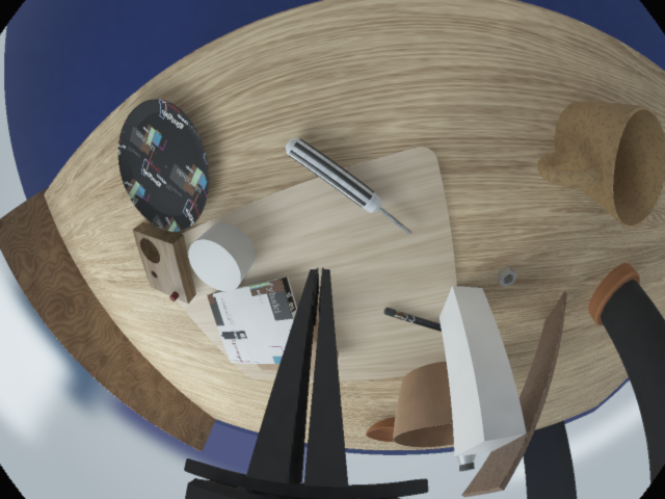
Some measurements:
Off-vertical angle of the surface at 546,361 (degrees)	40 degrees
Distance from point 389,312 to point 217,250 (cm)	16 centimeters
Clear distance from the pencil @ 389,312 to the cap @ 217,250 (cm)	13 centimeters
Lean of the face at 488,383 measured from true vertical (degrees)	0 degrees
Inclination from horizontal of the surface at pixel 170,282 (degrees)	0 degrees
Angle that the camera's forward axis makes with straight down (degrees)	34 degrees
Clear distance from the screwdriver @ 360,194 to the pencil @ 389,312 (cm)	8 centimeters
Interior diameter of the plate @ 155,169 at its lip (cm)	13 centimeters
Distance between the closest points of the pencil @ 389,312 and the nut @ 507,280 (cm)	7 centimeters
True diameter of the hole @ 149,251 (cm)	3 centimeters
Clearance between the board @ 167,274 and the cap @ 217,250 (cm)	3 centimeters
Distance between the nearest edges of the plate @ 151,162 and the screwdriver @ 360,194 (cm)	7 centimeters
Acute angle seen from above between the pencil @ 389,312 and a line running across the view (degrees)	18 degrees
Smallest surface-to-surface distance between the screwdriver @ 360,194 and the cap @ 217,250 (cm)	9 centimeters
